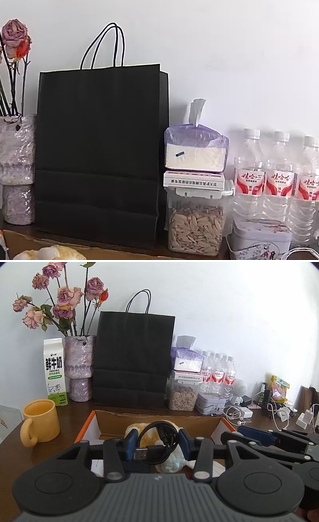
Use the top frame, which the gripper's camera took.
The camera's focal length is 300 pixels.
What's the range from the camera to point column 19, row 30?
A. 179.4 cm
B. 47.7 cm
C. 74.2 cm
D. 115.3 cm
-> B
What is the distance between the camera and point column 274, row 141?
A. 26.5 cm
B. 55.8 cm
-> B
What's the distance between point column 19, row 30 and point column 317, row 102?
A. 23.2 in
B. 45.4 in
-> A
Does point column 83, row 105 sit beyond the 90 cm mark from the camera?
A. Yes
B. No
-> B
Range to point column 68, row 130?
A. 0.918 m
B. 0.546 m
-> B
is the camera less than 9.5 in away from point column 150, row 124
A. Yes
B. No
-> B
